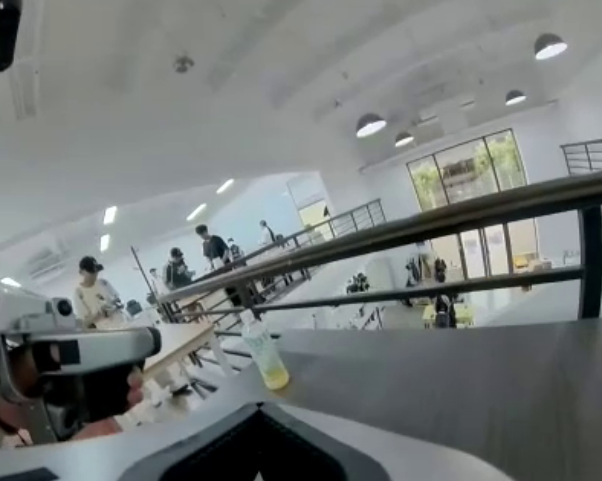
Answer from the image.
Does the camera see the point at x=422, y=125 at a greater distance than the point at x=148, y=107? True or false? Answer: true
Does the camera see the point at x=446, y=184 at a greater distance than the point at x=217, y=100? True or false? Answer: true
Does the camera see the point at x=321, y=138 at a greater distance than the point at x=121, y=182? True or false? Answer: true
